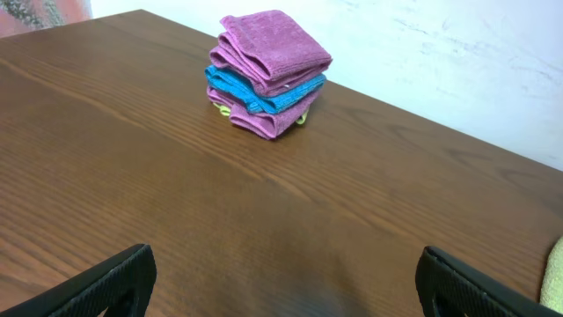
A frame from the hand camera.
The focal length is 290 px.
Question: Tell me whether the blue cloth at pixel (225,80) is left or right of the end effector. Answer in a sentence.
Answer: The answer is left.

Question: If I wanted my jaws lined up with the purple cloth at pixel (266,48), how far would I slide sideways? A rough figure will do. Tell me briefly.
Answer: For the purple cloth at pixel (266,48): 2cm to the left.

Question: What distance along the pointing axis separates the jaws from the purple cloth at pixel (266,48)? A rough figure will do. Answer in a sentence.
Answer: It's 30cm.

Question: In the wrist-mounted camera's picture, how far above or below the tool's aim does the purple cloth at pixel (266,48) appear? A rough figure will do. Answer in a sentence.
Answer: I'd say 4cm up.

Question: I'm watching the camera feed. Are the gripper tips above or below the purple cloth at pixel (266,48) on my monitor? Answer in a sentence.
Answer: The gripper tips appear below the purple cloth at pixel (266,48) in the photo.

